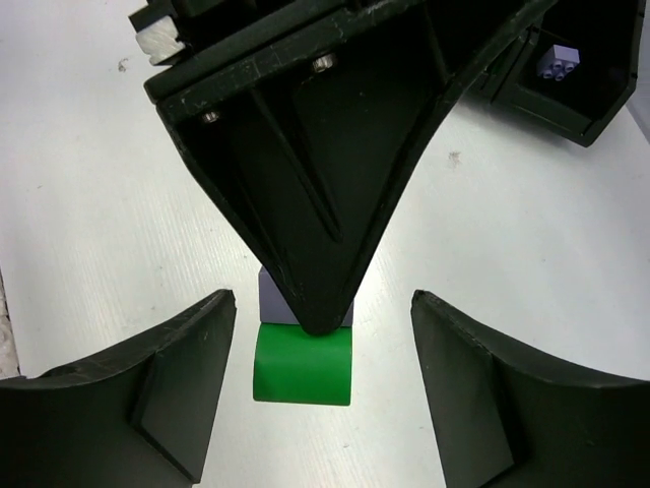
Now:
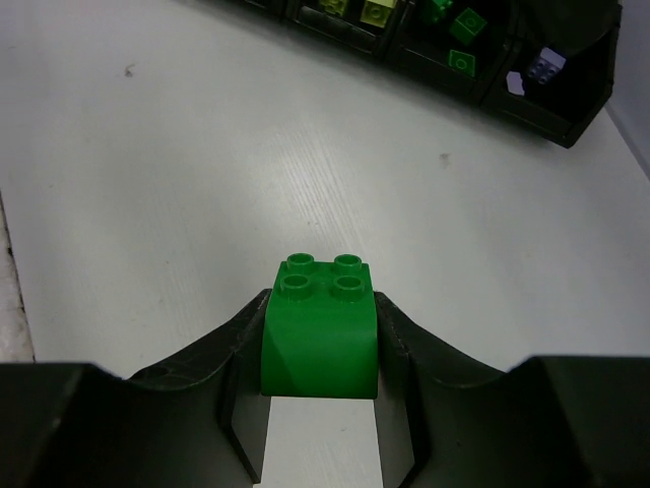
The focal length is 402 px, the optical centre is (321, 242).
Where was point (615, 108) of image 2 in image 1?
[636, 104]
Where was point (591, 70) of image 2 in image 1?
[612, 64]
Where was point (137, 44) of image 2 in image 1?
[131, 36]
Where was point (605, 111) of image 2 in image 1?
[625, 107]
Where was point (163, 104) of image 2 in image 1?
hidden
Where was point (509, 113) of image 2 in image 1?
[523, 110]
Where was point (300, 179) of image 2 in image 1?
hidden
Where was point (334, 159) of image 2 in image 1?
hidden
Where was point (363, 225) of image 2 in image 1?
hidden
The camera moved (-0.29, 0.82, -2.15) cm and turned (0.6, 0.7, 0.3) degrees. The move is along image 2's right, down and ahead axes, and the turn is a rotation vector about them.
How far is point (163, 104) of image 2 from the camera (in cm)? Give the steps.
In image 1: hidden, so can't triangulate
Depth by eye: about 41.6 cm
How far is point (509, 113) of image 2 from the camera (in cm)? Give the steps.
In image 1: (523, 110)
Lens distortion: small
Corrected for the turn = (523, 110) rotated by (-0.6, -0.7, -0.3) degrees = (516, 114)
Shift in x = 516 - 509 = 7 px, too small to triangulate
Depth by eye: about 45.0 cm
